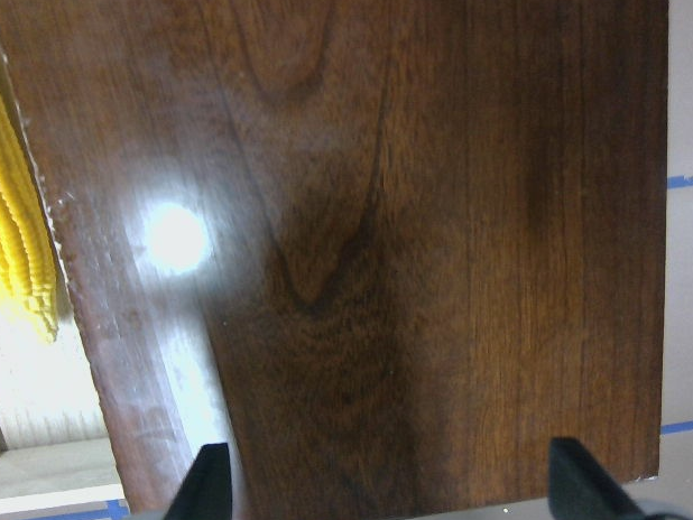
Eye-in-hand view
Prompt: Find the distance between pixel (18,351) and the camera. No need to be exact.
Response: 32 cm

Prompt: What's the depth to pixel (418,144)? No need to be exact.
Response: 21 cm

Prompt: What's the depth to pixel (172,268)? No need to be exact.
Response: 22 cm

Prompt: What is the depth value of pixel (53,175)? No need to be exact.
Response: 21 cm

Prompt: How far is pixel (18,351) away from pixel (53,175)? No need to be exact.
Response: 17 cm

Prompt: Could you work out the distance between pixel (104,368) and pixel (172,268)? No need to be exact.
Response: 6 cm

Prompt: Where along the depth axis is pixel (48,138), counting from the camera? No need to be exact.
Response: 20 cm

